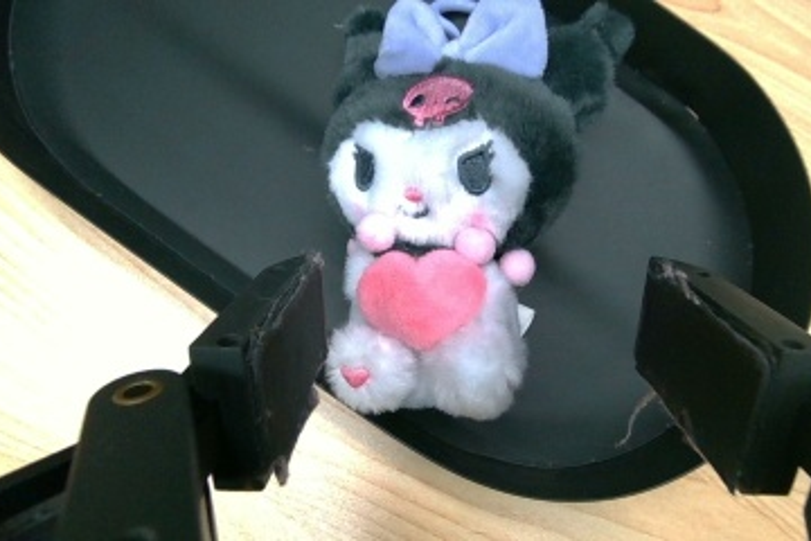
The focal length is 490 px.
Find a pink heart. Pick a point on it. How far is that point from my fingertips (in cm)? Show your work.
Where the fingertips would meet: pixel (479, 298), depth ≈ 11.2 cm
Pink heart: pixel (420, 294), depth ≈ 11.8 cm
Ahead = object depth − fingertip depth = 11.8 − 11.2 = 0.6 cm
Right of the fingertips ≈ -1.4 cm
Down from the fingertips ≈ -0.1 cm
Distance = √(ahead² + right² + down²) = √(0.6² + (-1.4)² + (-0.1)²) = 1.5 cm
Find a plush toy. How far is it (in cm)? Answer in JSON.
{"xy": [467, 98], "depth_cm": 12.5}
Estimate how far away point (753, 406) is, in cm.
6.9
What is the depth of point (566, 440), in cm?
16.6
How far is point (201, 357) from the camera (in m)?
0.067
